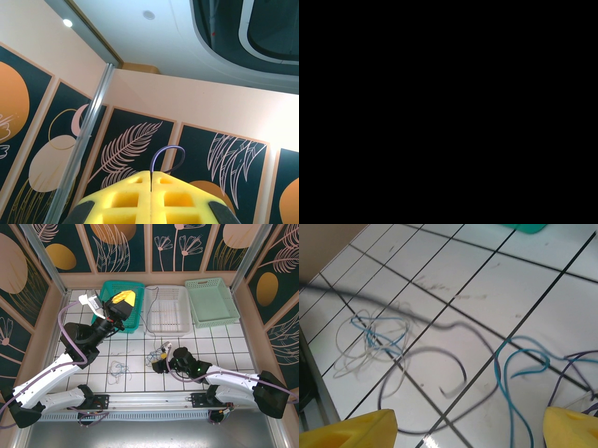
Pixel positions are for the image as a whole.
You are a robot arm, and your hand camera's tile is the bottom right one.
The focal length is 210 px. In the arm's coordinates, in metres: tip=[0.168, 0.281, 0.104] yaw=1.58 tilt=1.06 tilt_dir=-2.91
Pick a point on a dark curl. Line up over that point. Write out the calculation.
Dark curl: pixel (464, 373)
Where the gripper would land: (513, 440)
Gap right in the image ≈ -0.041 m
Gap up in the image ≈ 0.066 m
Image right, in the arm's axes = (cos(yaw), sin(yaw)) = (cos(1.58), sin(1.58)) = (-0.009, 1.000)
Image up, in the arm's axes = (-sin(yaw), cos(yaw)) = (-1.000, -0.009)
Move = gap right · image right + gap up · image up = -0.041 · (-0.009, 1.000) + 0.066 · (-1.000, -0.009) = (-0.066, -0.042) m
Target = tip + move = (0.168, 0.281) + (-0.066, -0.042) = (0.102, 0.239) m
Distance to move = √((-0.066)² + (-0.042)²) = 0.078 m
Already lined up (within 0.02 m)? 0.078 ≥ 0.02, so no
